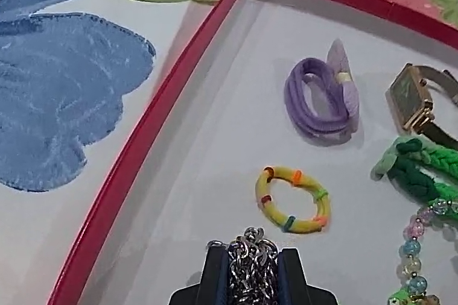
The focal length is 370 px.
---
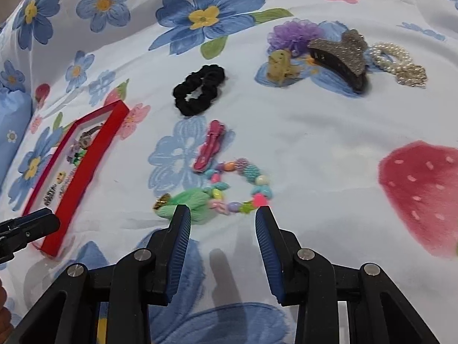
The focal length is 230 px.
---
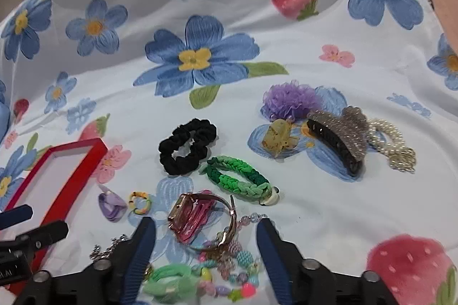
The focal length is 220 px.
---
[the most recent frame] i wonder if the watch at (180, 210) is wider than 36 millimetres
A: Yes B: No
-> A
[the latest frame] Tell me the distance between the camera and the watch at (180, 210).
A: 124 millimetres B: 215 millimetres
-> B
